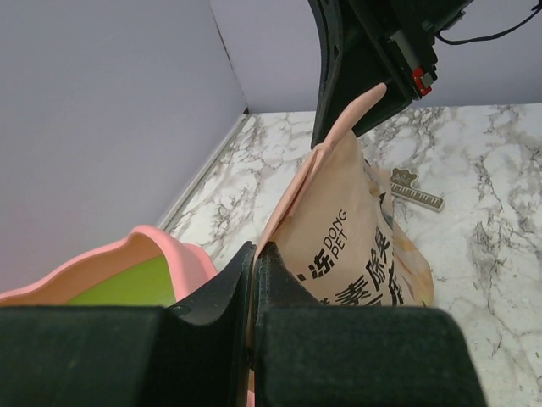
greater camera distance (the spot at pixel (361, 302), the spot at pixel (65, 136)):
the spot at pixel (65, 136)
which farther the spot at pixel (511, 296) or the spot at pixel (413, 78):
the spot at pixel (511, 296)
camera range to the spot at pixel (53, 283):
0.399 m
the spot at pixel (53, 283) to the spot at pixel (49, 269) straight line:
0.085 m
